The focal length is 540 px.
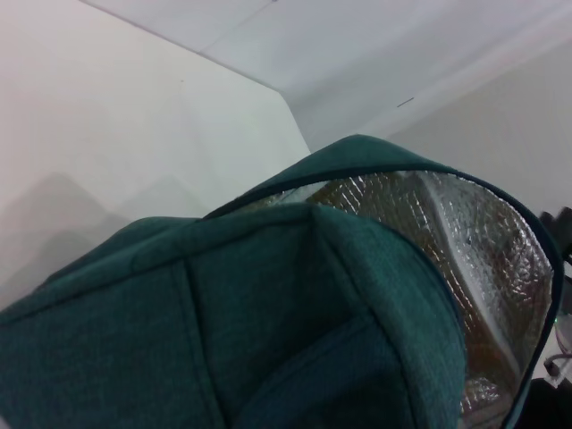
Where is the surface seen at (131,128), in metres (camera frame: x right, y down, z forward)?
(-0.108, -0.064, 0.397)

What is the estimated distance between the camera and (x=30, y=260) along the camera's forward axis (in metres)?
0.260

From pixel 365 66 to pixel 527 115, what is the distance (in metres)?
0.584

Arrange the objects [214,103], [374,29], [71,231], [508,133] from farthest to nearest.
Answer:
1. [508,133]
2. [374,29]
3. [214,103]
4. [71,231]

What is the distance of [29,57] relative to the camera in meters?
0.329

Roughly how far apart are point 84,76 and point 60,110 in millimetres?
51

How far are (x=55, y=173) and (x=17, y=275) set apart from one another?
0.073 metres

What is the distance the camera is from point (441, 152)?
1290 mm

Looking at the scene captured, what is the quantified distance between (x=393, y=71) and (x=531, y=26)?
28.1cm

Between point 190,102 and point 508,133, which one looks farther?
point 508,133

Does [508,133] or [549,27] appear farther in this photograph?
[508,133]

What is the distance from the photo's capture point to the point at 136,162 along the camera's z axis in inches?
14.99

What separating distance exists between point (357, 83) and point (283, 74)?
207mm

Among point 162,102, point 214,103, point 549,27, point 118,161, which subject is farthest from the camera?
point 549,27

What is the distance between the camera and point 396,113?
120.4 centimetres

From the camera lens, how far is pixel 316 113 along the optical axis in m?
0.976

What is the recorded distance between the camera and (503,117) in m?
1.260

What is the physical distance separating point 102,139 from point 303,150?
469mm

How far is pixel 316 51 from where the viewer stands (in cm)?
72.5

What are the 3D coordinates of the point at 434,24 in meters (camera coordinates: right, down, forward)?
(0.227, -0.283, 0.807)

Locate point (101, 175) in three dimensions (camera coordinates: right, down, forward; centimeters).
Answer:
(-11.1, -2.6, 33.9)

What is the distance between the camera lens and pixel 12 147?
11.17 inches

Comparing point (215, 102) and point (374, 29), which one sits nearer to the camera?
point (215, 102)
